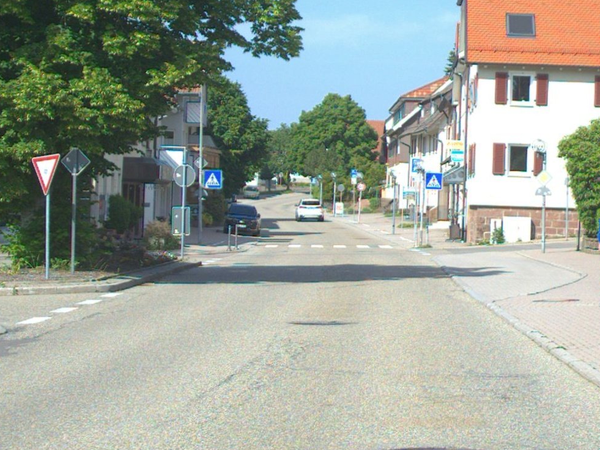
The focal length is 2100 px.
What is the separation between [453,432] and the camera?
46.9 ft

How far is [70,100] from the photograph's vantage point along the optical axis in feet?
130

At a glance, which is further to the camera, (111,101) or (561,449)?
(111,101)

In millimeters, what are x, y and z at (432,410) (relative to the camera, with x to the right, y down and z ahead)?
(1006, 1397, 15846)

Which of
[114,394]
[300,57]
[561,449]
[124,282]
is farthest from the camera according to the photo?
[300,57]

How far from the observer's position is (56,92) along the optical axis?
39.7 metres

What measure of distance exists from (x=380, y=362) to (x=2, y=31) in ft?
73.0

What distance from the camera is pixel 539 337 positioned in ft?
82.7

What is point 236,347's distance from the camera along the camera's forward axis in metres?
23.3

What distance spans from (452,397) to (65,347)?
7.07 meters

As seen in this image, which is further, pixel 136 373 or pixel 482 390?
pixel 136 373

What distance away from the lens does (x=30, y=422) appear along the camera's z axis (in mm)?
14966

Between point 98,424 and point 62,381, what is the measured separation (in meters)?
3.70

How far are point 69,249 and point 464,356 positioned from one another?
22.0m

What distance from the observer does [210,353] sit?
22.2m

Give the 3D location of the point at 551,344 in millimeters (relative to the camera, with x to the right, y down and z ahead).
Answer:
(2890, 1366, 23953)

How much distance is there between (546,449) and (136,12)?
27339mm

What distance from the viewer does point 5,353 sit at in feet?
72.1

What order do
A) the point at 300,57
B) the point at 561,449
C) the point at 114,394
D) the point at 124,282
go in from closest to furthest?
the point at 561,449
the point at 114,394
the point at 124,282
the point at 300,57

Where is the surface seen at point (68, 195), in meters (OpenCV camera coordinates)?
(-4.77, -0.61, 43.59)

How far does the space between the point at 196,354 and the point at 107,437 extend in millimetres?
8191

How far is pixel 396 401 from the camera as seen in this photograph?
1680cm

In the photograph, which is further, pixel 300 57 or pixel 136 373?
pixel 300 57
